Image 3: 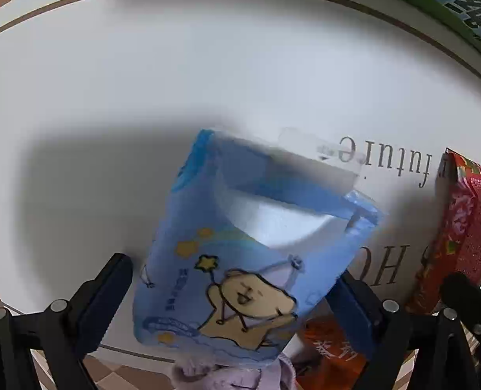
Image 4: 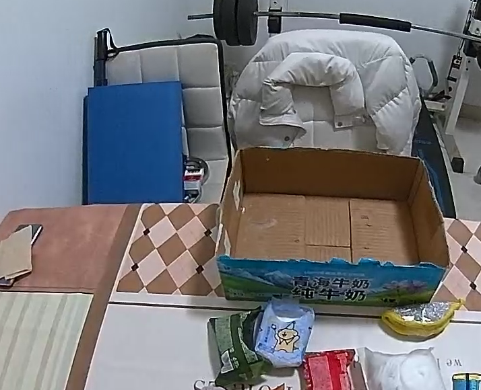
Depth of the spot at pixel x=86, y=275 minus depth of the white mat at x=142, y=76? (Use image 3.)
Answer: By about 2.6 cm.
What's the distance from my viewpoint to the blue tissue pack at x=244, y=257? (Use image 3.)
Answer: Roughly 7.7 cm.
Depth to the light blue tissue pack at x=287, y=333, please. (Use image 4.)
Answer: The camera is 54.0 cm from the light blue tissue pack at x=287, y=333.
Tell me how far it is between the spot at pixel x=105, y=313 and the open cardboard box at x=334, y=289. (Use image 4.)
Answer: About 36.1 cm apart.
